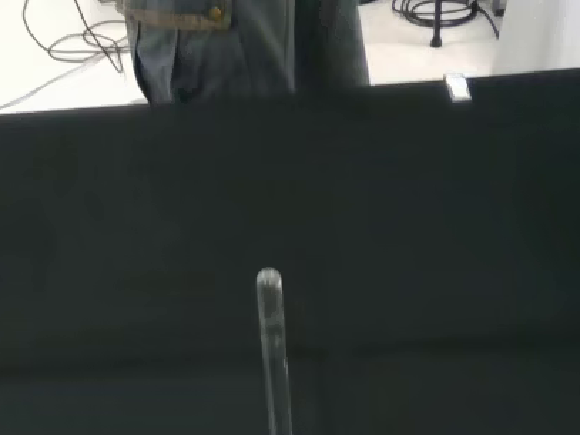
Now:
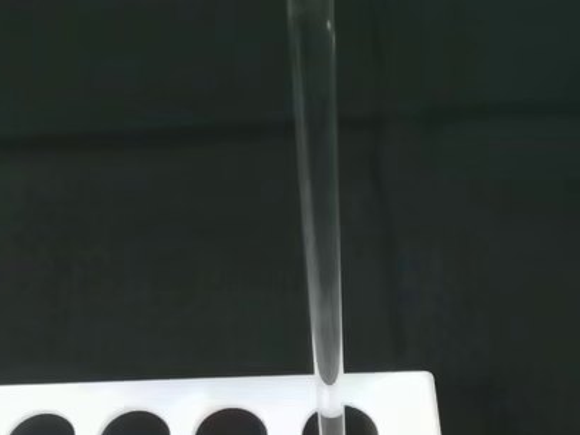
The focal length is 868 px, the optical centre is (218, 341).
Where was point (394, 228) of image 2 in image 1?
[338, 430]
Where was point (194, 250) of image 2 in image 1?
out of view
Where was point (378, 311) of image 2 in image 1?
out of view
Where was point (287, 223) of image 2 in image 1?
[258, 426]
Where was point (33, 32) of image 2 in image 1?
[57, 273]
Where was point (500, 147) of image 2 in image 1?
[415, 367]
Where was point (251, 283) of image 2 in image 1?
out of view
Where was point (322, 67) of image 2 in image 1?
[279, 382]
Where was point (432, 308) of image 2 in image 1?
out of view
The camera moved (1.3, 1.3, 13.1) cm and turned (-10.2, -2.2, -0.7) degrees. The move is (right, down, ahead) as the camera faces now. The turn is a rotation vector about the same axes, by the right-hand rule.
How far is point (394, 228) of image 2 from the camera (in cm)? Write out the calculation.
Match in image 1: (338, 430)
Lens distortion: small
Without the rotation = (338, 430) rotated by (10.2, 2.2, 0.7) degrees = (372, 277)
Parallax in y = 277 - 228 = 49 px
Pixels from centre = 277 - 341 = -64 px
Depth = (focal length * move down - pixels from centre * move ahead) / parallax = (868 * 1.3 - (-64) * 13.1) / 49 = (1128.4 - (-838.4)) / 49 = 1966.8 / 49 = 40.1 cm
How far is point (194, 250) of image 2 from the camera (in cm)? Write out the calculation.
Match in image 1: out of view, so can't triangulate
Depth by eye: about 41.3 cm
